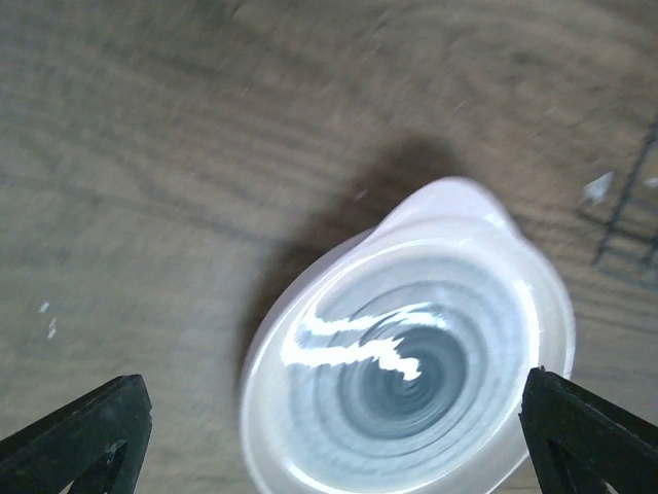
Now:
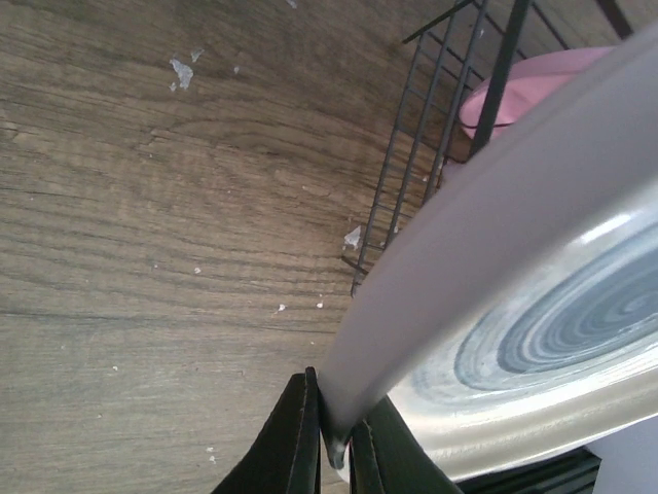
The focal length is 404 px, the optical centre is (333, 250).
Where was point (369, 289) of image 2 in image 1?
moved
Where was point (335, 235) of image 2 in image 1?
[577, 180]
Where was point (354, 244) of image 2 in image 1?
[597, 196]
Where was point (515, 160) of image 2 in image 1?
moved
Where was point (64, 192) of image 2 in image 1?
[278, 88]
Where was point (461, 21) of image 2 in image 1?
out of view
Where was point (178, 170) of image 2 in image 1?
[405, 71]
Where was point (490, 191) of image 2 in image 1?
moved
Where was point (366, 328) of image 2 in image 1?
moved
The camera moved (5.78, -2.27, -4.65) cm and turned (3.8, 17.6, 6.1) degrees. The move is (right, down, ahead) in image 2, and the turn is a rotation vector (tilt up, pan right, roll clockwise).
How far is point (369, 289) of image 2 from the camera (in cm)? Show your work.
Match in image 1: it moved, so can't triangulate
Depth ≈ 7.1 cm
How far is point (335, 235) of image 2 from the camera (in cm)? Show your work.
Match in image 1: (577, 180)
Lens distortion: small
With the camera's turn undone = (577, 180) rotated by (-3.8, -17.6, -6.1) degrees = (423, 198)
Parallax in x = 423 - 335 = 88 px
Pixels from centre = 423 - 333 = 90 px
Depth = (focal length · move right - pixels from centre · move ahead) / parallax = (404 · 5.78 - 90 · (-4.65)) / 88 = (2335.12 - (-418.5)) / 88 = 2753.62 / 88 = 31.3 cm
